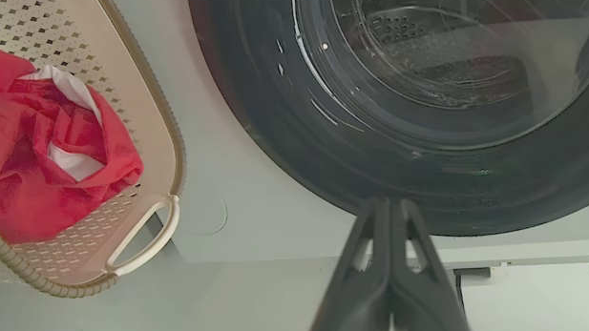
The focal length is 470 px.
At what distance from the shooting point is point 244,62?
44.9 cm

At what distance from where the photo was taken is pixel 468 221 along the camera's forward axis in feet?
1.491

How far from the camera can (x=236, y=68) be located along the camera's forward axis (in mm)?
451

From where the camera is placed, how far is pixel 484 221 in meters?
0.448

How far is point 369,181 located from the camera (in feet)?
1.599

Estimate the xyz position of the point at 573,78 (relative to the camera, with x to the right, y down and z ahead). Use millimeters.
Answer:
(270, -85, 413)

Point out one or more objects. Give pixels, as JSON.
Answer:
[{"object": "door", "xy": [472, 4]}]

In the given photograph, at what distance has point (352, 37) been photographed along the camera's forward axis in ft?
1.537

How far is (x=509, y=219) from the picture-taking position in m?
0.439

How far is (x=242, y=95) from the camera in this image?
0.462 m
